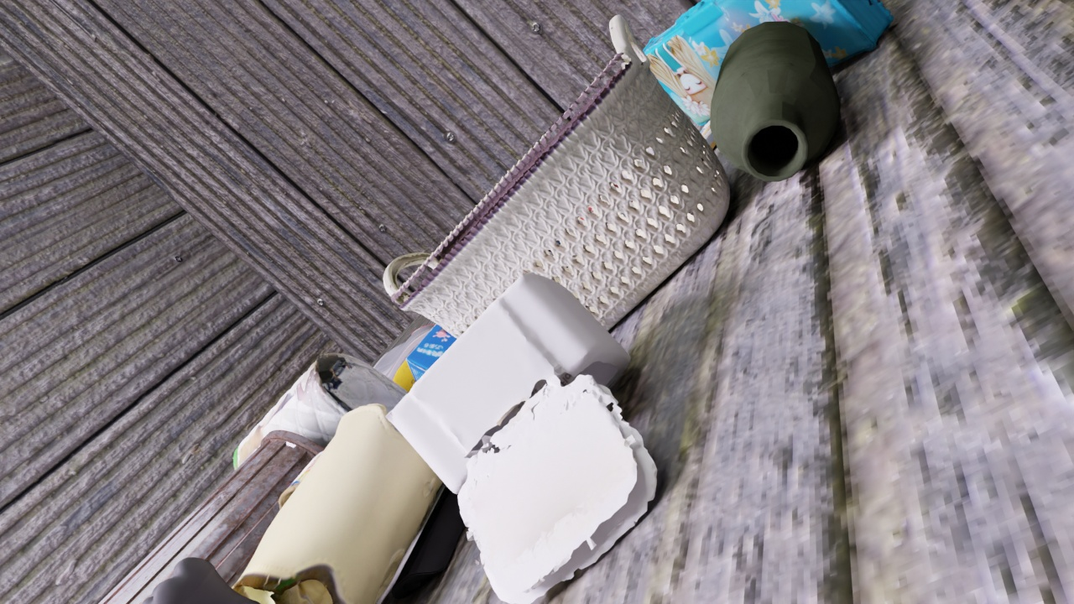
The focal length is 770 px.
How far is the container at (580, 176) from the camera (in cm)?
55.9
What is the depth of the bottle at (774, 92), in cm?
46.2
